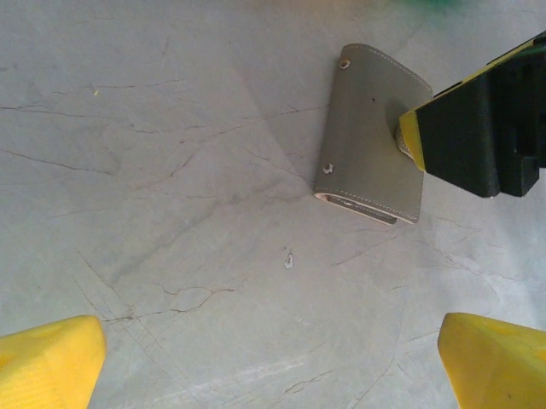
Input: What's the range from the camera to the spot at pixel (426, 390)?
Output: 23.6 cm
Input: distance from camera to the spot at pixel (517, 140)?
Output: 14.7 cm
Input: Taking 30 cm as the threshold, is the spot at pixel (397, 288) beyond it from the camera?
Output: Nope
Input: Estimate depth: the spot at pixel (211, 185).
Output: 17.8 cm
